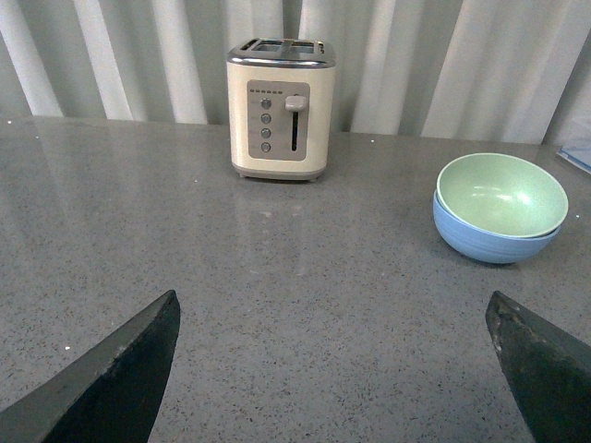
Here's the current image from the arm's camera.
the green bowl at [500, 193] separation from fingertips (centimetres): 44.5
